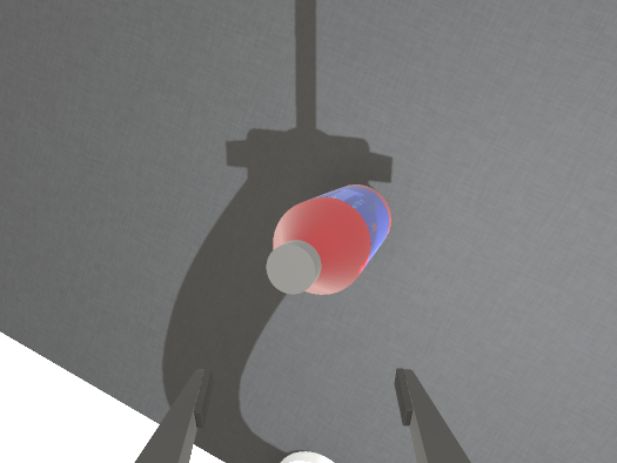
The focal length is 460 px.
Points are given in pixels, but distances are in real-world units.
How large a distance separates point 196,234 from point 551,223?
353 mm

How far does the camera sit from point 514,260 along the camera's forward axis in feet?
1.353

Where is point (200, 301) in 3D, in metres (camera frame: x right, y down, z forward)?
(-0.121, 0.079, 0.520)

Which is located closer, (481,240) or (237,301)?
(481,240)

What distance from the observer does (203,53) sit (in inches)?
18.38

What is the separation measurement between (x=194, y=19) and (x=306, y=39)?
116 mm

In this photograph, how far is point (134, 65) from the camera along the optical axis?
0.492 metres

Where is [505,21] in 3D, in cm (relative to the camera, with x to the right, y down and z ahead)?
(16.4, -17.4, 38.3)

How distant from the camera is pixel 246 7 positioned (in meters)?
0.446

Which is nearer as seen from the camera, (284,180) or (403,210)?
(403,210)

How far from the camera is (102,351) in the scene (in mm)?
574

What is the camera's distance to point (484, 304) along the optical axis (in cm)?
42.7

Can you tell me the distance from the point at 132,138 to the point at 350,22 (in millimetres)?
259

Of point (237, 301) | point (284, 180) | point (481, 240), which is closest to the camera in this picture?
point (481, 240)

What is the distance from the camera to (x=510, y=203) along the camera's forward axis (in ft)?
1.330

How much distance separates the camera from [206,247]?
50.5 centimetres

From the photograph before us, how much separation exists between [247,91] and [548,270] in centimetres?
33.0

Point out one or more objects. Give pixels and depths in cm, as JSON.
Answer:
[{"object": "bottle", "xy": [328, 240], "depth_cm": 29.0}]
